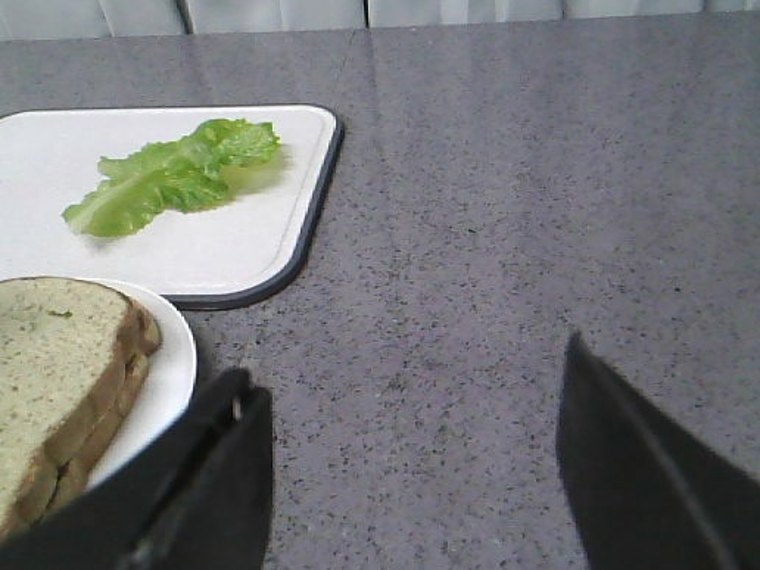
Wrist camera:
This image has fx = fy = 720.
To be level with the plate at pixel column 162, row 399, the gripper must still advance 0.20m.
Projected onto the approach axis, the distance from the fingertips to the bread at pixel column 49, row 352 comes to 0.20m.
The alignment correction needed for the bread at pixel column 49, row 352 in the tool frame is 0.17m left and 0.11m down.
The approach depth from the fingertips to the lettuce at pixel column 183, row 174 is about 0.38m.
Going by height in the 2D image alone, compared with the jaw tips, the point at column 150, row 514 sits lower.
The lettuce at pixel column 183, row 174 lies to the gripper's left.
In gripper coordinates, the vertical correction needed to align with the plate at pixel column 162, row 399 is 0.14m down.
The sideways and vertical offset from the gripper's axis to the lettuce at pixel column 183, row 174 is 0.15m left and 0.08m down.
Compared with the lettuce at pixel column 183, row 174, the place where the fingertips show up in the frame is lower.
